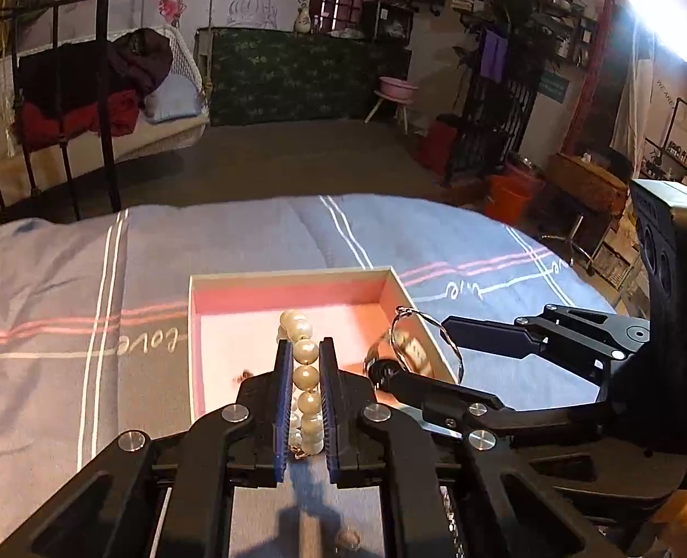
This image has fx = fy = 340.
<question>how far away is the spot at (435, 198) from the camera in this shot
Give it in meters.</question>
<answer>1.853</answer>
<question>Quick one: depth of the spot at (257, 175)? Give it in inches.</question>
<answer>65.6</answer>
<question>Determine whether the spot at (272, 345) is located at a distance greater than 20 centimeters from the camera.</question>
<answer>Yes</answer>
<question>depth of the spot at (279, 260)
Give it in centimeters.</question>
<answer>39.6</answer>
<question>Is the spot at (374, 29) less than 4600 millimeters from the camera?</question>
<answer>Yes</answer>
